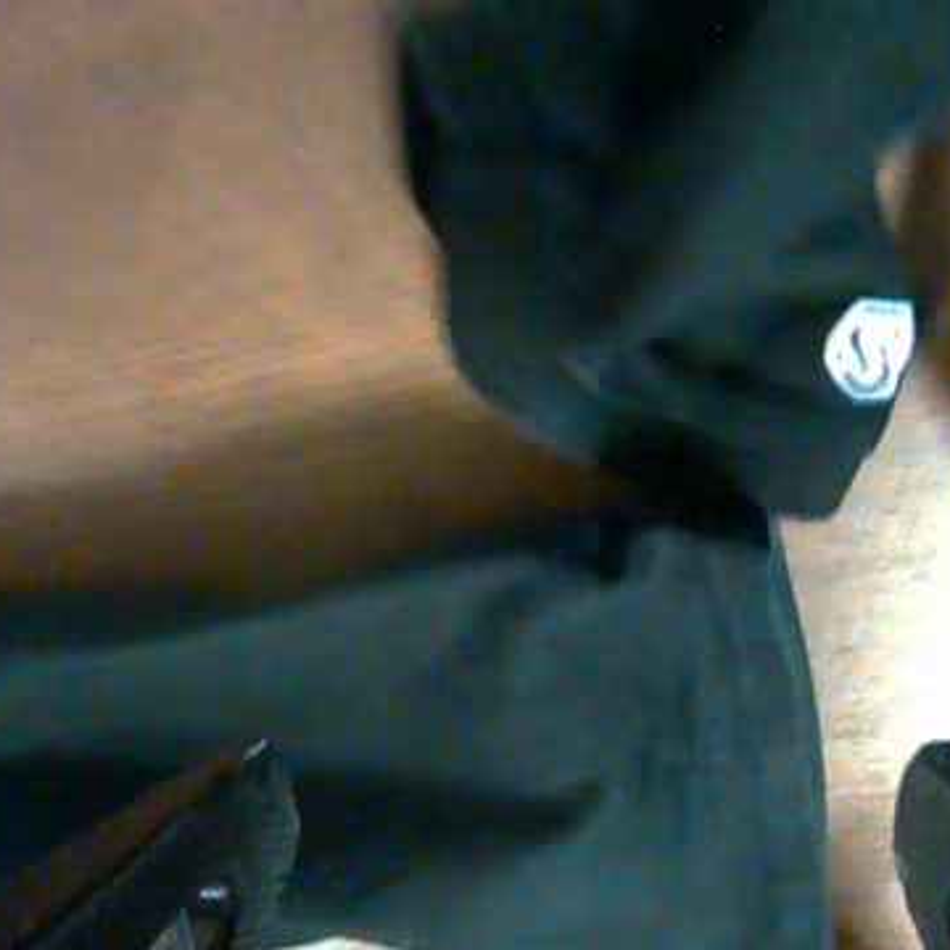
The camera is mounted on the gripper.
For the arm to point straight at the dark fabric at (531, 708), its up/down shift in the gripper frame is 5.9 centimetres down.
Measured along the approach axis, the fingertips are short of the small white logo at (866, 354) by 8.2 centimetres.
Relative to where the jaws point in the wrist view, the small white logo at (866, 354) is 2.5 centimetres up.
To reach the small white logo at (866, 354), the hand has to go right.
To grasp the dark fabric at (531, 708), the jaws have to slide left.
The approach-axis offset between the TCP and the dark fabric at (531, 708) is 8.4 centimetres.
